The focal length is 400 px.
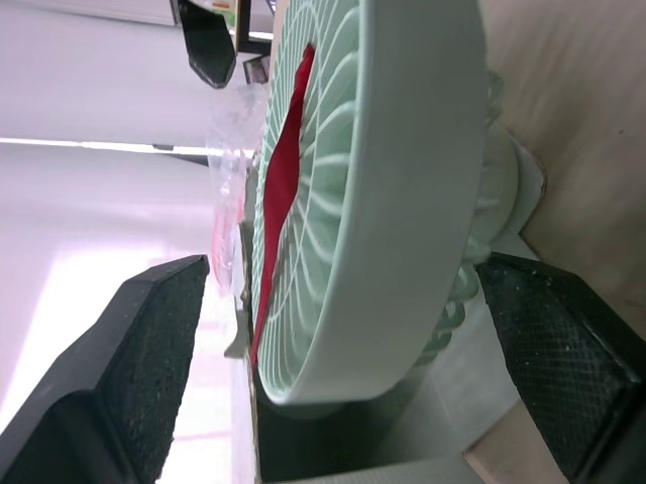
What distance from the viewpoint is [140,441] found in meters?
0.061

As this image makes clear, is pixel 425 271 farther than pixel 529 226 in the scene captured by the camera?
No

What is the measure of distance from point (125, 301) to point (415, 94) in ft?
0.190

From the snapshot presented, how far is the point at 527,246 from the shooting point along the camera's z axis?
0.126 meters

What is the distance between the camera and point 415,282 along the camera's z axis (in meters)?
0.065

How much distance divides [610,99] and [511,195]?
35mm

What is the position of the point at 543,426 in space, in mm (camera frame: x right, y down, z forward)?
(42, 36, 75)

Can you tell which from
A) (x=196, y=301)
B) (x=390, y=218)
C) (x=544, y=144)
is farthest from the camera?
(x=544, y=144)

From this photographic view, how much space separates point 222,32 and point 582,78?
0.218m

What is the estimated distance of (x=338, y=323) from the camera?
0.220 ft

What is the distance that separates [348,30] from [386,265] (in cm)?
4.0

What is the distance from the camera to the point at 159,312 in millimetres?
71

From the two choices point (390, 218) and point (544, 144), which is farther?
point (544, 144)

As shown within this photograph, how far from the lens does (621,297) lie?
0.311 feet

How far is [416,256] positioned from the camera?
63 millimetres

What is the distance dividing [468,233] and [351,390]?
0.040 m

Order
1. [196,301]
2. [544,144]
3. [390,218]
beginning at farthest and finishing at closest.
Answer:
[544,144] > [196,301] > [390,218]

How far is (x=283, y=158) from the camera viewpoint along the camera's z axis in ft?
0.367

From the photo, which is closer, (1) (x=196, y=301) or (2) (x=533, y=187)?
(1) (x=196, y=301)

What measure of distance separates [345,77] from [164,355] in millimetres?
59

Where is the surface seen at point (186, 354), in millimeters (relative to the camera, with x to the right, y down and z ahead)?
(-29, 24, 82)

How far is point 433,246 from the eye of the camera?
0.208 ft

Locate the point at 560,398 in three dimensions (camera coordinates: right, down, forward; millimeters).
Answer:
(42, 28, 69)
